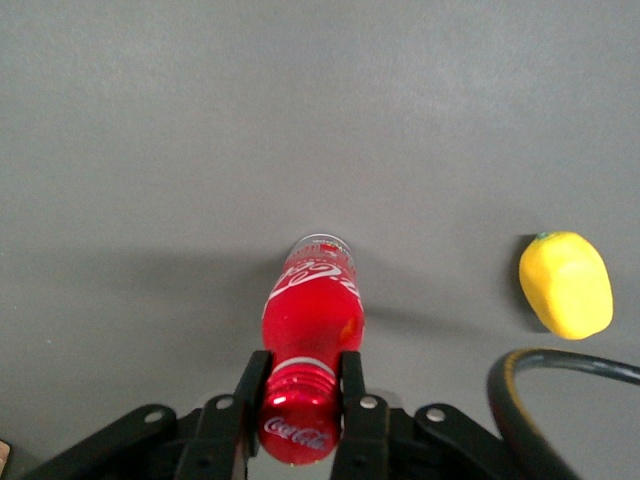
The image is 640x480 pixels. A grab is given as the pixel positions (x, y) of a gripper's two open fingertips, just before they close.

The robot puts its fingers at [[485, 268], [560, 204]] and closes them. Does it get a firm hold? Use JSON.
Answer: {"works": false, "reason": "slips"}

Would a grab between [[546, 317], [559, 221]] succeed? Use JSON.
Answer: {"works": false, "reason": "finger_hits_object"}

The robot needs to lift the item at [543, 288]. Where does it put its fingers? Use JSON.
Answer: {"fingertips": [[503, 303], [607, 254]]}

